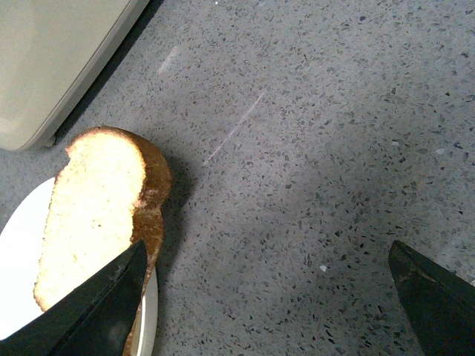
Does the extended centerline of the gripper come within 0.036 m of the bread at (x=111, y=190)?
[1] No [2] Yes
[1] No
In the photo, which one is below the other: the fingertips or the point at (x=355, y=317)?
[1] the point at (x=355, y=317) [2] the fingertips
[1] the point at (x=355, y=317)
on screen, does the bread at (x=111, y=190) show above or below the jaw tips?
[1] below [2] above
[2] above
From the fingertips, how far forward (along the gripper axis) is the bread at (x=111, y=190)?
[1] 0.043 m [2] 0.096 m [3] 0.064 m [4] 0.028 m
[3] 0.064 m
